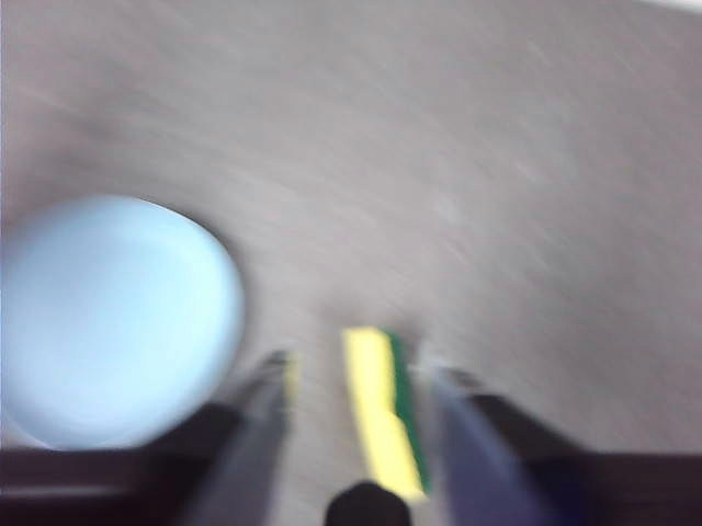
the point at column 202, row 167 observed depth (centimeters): 46.6
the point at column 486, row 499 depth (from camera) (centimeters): 8.7
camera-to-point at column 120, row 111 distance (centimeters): 49.2
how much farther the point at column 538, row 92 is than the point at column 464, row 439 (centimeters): 40.6
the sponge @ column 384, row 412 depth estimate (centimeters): 31.2
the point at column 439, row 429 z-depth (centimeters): 11.2
